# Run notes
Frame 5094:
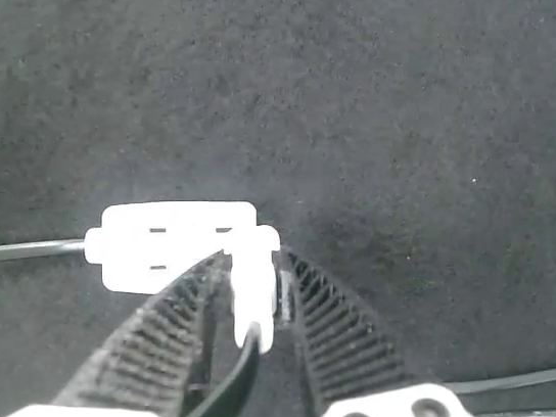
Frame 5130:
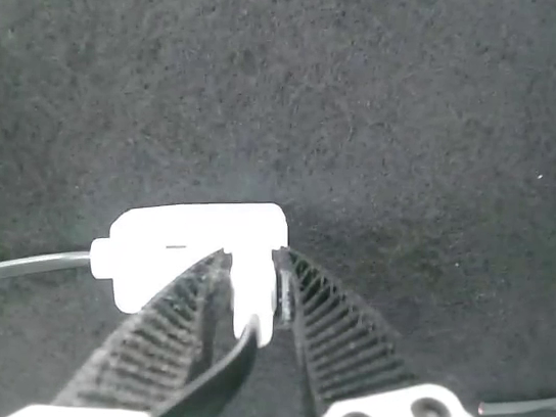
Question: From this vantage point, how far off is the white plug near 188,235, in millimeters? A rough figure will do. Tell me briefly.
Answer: It's about 132 millimetres away.

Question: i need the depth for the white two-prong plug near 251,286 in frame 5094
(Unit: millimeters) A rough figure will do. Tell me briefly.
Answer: I'd say 119 millimetres.

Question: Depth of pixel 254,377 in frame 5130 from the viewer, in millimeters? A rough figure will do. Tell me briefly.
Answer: 156 millimetres or so.

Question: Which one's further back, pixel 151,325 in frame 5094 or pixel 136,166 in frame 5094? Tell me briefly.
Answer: It's pixel 136,166 in frame 5094.

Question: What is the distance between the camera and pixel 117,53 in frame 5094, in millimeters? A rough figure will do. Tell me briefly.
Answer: 168 millimetres, roughly.

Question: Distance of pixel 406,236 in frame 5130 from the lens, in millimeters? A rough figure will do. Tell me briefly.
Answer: Pixel 406,236 in frame 5130 sits about 151 millimetres away.

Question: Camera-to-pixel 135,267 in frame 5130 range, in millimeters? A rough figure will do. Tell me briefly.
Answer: The camera is 133 millimetres from pixel 135,267 in frame 5130.

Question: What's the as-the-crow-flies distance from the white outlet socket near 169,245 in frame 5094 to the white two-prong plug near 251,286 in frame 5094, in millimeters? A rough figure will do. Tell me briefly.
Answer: Estimated: 36 millimetres.

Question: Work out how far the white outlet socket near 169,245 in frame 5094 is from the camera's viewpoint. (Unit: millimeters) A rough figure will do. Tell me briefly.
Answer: Estimated at 143 millimetres.

